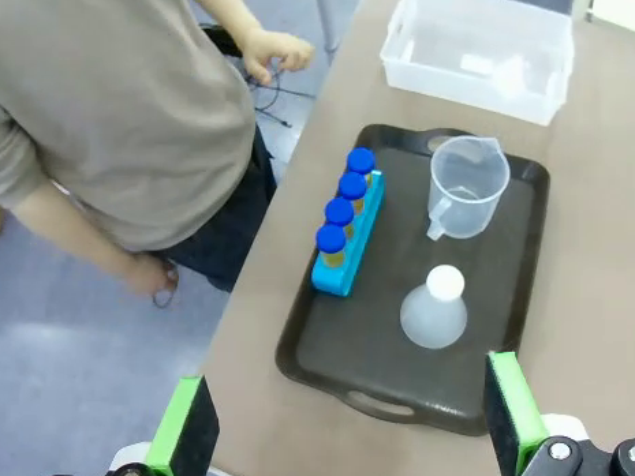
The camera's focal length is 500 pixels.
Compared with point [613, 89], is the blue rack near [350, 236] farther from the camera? No
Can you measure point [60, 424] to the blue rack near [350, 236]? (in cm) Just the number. 150.5
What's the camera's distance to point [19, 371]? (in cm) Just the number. 165.0
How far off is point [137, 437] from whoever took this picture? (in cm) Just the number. 150.4
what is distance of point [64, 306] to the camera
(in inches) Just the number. 68.6
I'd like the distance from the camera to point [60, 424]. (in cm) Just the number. 154.6
